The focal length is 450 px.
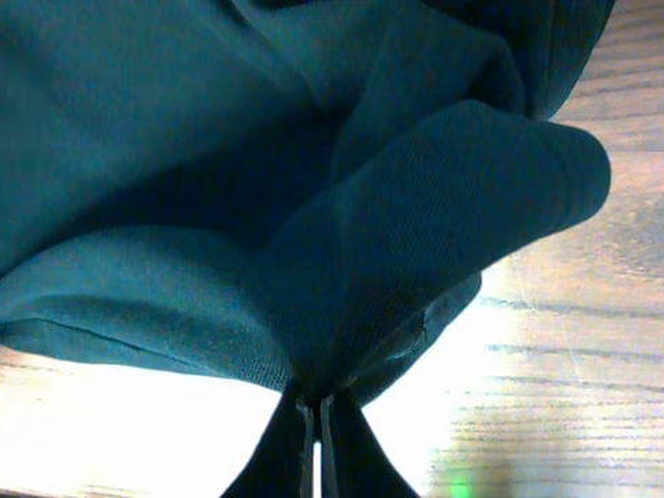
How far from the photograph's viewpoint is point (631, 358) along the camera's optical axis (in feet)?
0.67

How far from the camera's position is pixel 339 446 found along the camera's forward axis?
65 millimetres

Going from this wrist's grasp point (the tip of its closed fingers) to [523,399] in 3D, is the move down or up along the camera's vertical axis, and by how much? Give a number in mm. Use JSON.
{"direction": "down", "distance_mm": 38}

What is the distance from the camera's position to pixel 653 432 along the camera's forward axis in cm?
21.4

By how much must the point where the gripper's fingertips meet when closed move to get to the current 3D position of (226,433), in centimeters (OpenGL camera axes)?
(-5.8, -7.4, -16.7)

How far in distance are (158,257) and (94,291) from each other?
46mm

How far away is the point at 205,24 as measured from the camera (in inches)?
7.23

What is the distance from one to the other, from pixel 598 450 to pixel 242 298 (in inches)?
7.34

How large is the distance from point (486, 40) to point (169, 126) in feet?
0.45

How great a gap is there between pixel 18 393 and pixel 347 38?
0.30m

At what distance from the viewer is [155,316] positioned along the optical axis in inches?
8.59

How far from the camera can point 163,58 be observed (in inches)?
7.57

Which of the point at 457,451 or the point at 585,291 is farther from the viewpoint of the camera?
the point at 457,451

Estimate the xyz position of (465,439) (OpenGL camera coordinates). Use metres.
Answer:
(0.068, -0.098, -0.233)

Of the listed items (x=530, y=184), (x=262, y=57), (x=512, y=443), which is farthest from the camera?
(x=512, y=443)

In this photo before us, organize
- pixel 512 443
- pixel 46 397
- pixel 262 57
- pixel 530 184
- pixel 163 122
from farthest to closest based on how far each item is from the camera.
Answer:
pixel 46 397 → pixel 512 443 → pixel 163 122 → pixel 262 57 → pixel 530 184

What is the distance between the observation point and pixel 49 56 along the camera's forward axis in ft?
0.66

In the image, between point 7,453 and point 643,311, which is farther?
point 7,453

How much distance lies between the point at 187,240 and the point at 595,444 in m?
0.22

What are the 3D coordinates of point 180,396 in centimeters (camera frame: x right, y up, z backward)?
(-8.9, -8.6, -25.9)

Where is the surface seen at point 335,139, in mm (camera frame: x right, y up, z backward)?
(1, 47, -190)

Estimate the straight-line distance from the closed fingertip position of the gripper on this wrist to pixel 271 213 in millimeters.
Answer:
123

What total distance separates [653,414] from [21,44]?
0.34 meters

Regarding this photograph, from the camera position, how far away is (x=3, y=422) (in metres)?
0.30

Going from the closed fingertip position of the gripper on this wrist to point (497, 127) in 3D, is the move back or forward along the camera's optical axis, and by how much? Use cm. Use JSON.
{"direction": "forward", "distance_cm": 5.2}

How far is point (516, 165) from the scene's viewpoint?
144 millimetres

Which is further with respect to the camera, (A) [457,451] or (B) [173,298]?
(A) [457,451]
